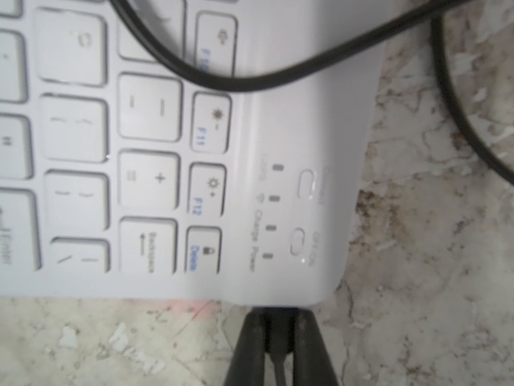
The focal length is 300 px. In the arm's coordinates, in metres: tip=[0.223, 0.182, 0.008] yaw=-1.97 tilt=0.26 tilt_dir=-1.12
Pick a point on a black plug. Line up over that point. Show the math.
Black plug: at (279, 329)
Spot straight below the gripper: (272, 331)
Offset right in the image ≈ 0.001 m
Offset up in the image ≈ 0.002 m
Image right, in the arm's axes = (cos(yaw), sin(yaw)) = (cos(-1.97), sin(-1.97)) = (-0.389, -0.921)
Image up, in the arm's axes = (-sin(yaw), cos(yaw)) = (0.921, -0.389)
Move = offset right × image right + offset up × image up = 0.001 × (-0.389, -0.921) + 0.002 × (0.921, -0.389) = (0.001, -0.002) m
Target = tip + move = (0.223, 0.182) + (0.001, -0.002) = (0.224, 0.180) m
Length of the move = √(0.001² + (-0.002)²) = 0.002 m
Already lined up (within 0.02 m)? 0.002 < 0.02, so yes
